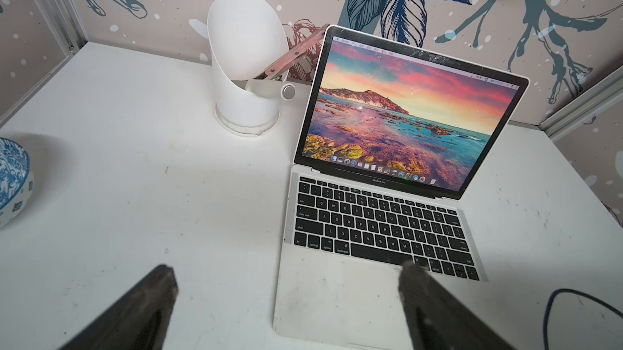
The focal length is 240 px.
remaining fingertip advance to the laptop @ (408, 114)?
27.1 cm

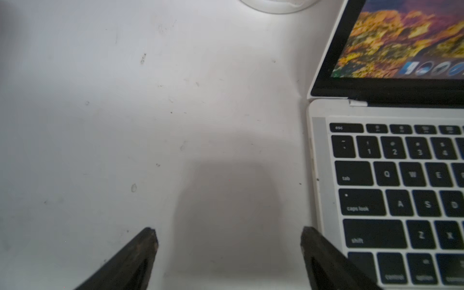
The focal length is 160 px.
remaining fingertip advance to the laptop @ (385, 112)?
7.3 cm

